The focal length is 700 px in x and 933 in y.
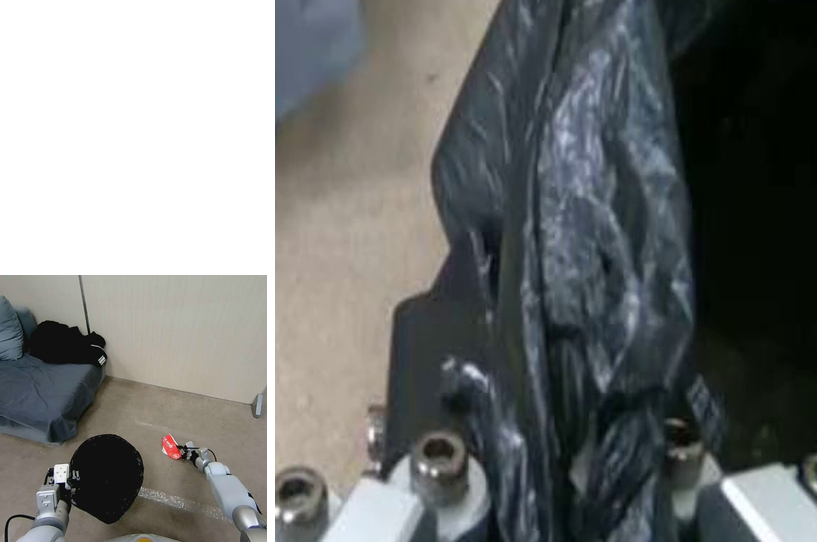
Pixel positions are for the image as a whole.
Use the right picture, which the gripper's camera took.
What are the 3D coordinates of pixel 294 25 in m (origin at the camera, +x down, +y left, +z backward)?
(-0.110, 0.148, -0.400)

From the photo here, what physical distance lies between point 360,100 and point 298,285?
0.15m

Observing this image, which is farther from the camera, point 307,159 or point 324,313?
point 307,159

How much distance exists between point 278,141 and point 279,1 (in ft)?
0.64

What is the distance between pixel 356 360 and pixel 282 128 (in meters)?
0.19

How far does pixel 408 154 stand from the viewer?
22.49 inches

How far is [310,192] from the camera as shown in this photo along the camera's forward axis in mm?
546

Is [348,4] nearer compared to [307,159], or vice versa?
[348,4]

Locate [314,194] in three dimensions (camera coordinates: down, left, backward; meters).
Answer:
(-0.047, 0.186, -0.547)

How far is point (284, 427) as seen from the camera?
45.4cm

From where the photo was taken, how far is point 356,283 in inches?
20.16

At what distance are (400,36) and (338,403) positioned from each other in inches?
11.17

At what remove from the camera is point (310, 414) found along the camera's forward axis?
1.511ft

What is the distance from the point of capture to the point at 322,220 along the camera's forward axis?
1.758 feet

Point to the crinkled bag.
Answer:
(576, 245)

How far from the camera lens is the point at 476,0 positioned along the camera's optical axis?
0.66 meters

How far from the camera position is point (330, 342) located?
0.49 m
